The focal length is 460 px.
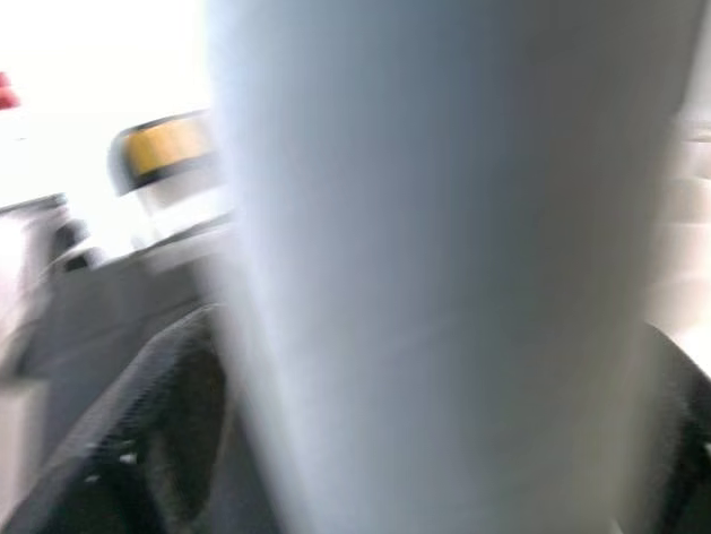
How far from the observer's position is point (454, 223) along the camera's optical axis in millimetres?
50

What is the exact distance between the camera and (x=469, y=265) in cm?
5.1

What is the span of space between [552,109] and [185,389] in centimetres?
6.0

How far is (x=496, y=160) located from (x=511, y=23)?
1.4 cm

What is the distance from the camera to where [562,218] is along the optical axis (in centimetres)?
5.1

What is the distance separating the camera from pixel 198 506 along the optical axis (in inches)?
2.64

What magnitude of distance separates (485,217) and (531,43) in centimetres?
1.9

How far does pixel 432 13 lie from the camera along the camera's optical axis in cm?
4.7

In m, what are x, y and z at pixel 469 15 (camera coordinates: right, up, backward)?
(0.012, 0.026, -0.046)

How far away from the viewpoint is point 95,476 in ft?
0.175

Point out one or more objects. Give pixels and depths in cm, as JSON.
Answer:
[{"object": "leg", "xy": [445, 277], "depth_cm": 5.1}]

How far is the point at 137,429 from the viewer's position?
5.7 centimetres

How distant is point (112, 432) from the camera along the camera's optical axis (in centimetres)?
5.6

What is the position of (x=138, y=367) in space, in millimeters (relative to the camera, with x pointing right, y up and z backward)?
(-31, -15, -67)
